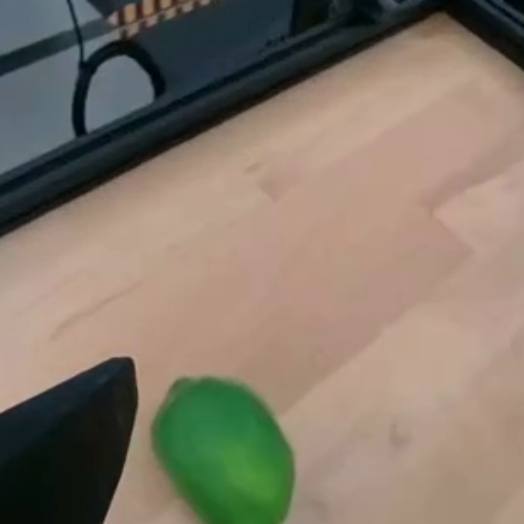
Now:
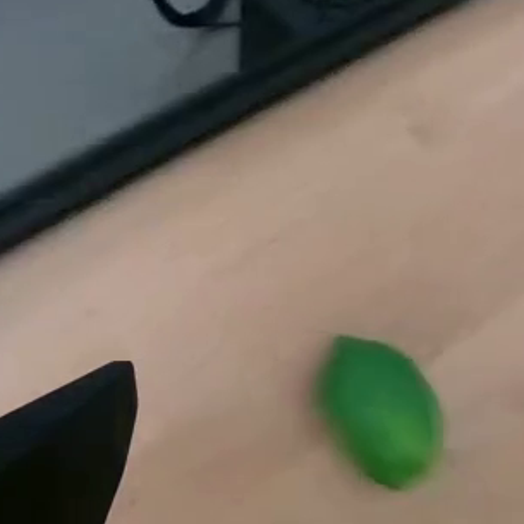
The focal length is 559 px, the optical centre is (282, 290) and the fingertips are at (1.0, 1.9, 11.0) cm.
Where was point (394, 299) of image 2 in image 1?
[249, 344]
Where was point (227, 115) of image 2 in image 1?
[87, 174]
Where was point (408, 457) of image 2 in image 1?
[253, 503]
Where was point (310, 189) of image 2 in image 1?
[163, 241]
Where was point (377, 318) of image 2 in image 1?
[231, 360]
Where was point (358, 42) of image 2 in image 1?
[205, 111]
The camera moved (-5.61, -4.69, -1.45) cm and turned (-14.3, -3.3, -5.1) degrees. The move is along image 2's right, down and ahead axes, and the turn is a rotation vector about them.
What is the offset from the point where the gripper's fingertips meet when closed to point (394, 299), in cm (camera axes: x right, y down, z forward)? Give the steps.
In image 1: (249, 344)
Lens distortion: small
Corrected for the turn = (249, 344) rotated by (14.3, 3.3, 5.1) degrees = (283, 202)
Shift in x = 283 - 394 = -111 px
Pixels from centre = 283 - 282 = 1 px
Depth = (focal length * move right - pixels from centre * move ahead) / shift = (559 * (-5.61) - 1 * (-1.45)) / (-111) = (-3135.99 - (-1.45)) / (-111) = -3134.54 / (-111) = 28.2 cm
Right of the camera = (x - centre x) * depth / focal length = (394 - 282) * 28.2 / 559 = 5.7 cm
Down from the camera = (y - centre y) * depth / focal length = (299 - 290) * 28.2 / 559 = 0.5 cm
Offset = (right, down, depth) - fingertips = (5.7, 0.5, 28.2) - (1.0, 1.9, 11.0) = (4.7, -1.4, 17.2) cm
Between the fingers? no
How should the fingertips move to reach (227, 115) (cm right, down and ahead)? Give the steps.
In image 1: (87, 174)
Lens distortion: small
Corrected for the turn = (87, 174) rotated by (14.3, 3.3, 5.1) degrees = (125, 4)
Shift in y = 4 - 115 = -111 px
Pixels from centre = 4 - 290 = -286 px
Depth = (focal length * move down - pixels from centre * move ahead) / shift = (559 * (-4.69) - (-286) * (-1.45)) / (-111) = (-2621.71 - 414.7) / (-111) = -3036.41 / (-111) = 27.4 cm
Right of the camera = (x - centre x) * depth / focal length = (227 - 282) * 27.4 / 559 = -2.7 cm
Down from the camera = (y - centre y) * depth / focal length = (115 - 290) * 27.4 / 559 = -8.6 cm
Offset = (right, down, depth) - fingertips = (-2.7, -8.6, 27.4) - (1.0, 1.9, 11.0) = (-3.7, -10.5, 16.4) cm
Between the fingers? no
